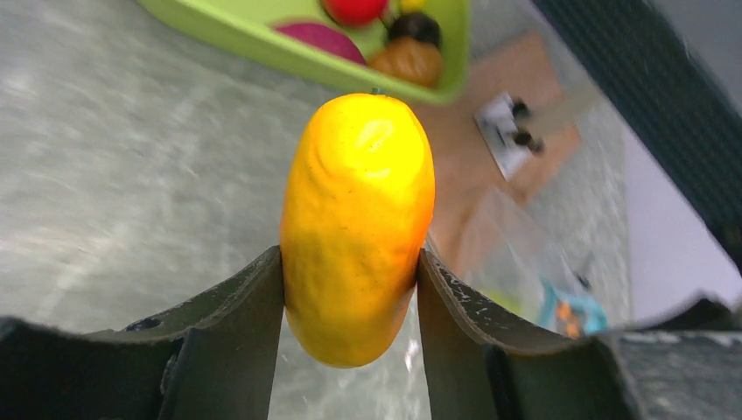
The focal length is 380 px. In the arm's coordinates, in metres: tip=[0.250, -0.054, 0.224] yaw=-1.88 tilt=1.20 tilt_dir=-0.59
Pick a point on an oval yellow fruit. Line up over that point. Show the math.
Oval yellow fruit: pixel (359, 197)
Where the gripper would land: (354, 256)
Offset right in the picture ≈ -0.021 m
Offset up in the picture ≈ 0.013 m
Picture right, in the arm's axes = (cos(yaw), sin(yaw)) = (cos(-1.88), sin(-1.88)) = (-0.304, -0.953)
Picture up, in the arm's axes = (-sin(yaw), cos(yaw)) = (0.953, -0.304)
Move = offset right × picture right + offset up × picture up = -0.021 × (-0.304, -0.953) + 0.013 × (0.953, -0.304) = (0.019, 0.016) m
Goal = tip + move = (0.250, -0.054) + (0.019, 0.016) = (0.269, -0.038) m
Length of the move = √(0.019² + 0.016²) = 0.025 m
Lined up before moving (within 0.02 m)? 0.025 ≥ 0.02, so no
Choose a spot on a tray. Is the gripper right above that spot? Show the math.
Tray: pixel (230, 24)
Where the gripper would land: (354, 256)
Offset right in the picture ≈ -0.029 m
Offset up in the picture ≈ 0.182 m
Picture right, in the arm's axes = (cos(yaw), sin(yaw)) = (cos(-1.88), sin(-1.88)) = (-0.304, -0.953)
Picture up, in the arm's axes = (-sin(yaw), cos(yaw)) = (0.953, -0.304)
Move = offset right × picture right + offset up × picture up = -0.029 × (-0.304, -0.953) + 0.182 × (0.953, -0.304) = (0.182, -0.028) m
Goal = tip + move = (0.250, -0.054) + (0.182, -0.028) = (0.432, -0.082) m
Length of the move = √(0.182² + (-0.028)²) = 0.184 m
Lined up (within 0.02 m)? 0.184 ≥ 0.02, so no
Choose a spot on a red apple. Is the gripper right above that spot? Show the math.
Red apple: pixel (351, 17)
Where the gripper would land: (354, 256)
Offset right in the picture ≈ 0.096 m
Offset up in the picture ≈ 0.272 m
Picture right, in the arm's axes = (cos(yaw), sin(yaw)) = (cos(-1.88), sin(-1.88)) = (-0.304, -0.953)
Picture up, in the arm's axes = (-sin(yaw), cos(yaw)) = (0.953, -0.304)
Move = offset right × picture right + offset up × picture up = 0.096 × (-0.304, -0.953) + 0.272 × (0.953, -0.304) = (0.230, -0.174) m
Goal = tip + move = (0.250, -0.054) + (0.230, -0.174) = (0.480, -0.228) m
Length of the move = √(0.230² + (-0.174)²) = 0.288 m
Lined up (within 0.02 m)? 0.288 ≥ 0.02, so no
